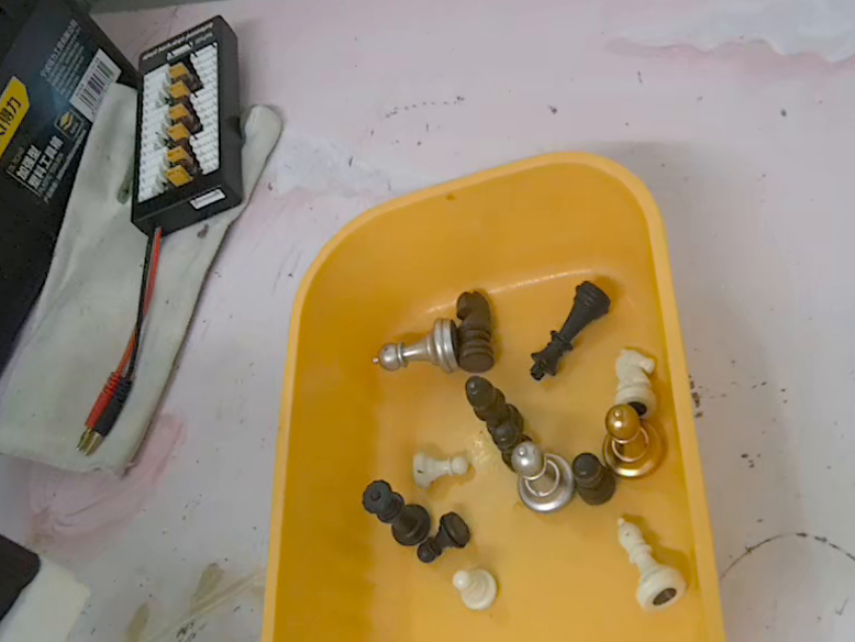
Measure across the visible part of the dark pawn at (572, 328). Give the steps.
Physical span ≈ 4.7 cm
Opposite edges: (539, 380), (599, 288)
Apparent span = √((599 − 539)² + (380 − 288)²) = 110 px
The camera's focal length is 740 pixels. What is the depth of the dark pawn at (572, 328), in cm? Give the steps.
Depth = focal length × physical span ÷ apparent span = 740 × 4.7 ÷ 110 = 31.6 cm
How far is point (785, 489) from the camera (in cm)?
29.4
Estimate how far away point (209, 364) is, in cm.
42.6
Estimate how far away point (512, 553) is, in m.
0.319
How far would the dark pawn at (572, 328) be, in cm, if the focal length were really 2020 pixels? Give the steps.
Depth = focal length × physical span ÷ apparent span = 2020 × 4.7 ÷ 110 = 86.3 cm
